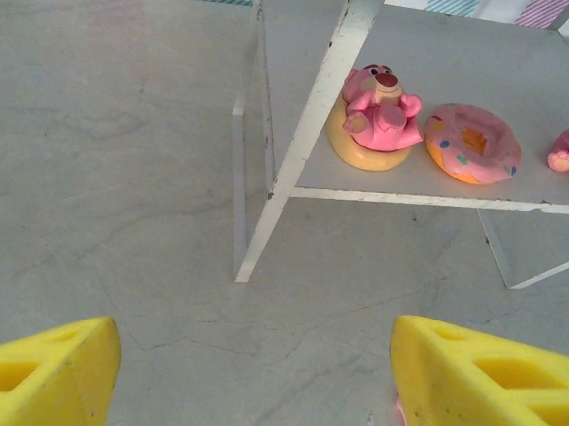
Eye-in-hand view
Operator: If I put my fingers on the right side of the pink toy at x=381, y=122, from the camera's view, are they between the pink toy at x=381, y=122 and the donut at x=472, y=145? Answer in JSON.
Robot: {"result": "yes"}
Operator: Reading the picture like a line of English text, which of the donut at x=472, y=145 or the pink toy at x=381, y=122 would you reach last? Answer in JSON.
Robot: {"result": "the donut"}
